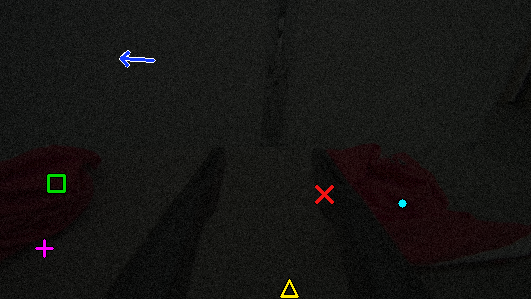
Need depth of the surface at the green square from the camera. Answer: 0.216 metres.
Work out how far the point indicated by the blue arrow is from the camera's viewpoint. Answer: 0.595 metres.
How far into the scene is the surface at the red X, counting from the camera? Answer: 0.086 metres.
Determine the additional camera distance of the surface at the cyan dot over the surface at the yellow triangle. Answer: 0.070 metres.
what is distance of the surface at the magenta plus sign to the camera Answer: 0.217 metres.
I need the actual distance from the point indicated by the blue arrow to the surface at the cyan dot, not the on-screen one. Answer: 0.752 metres.
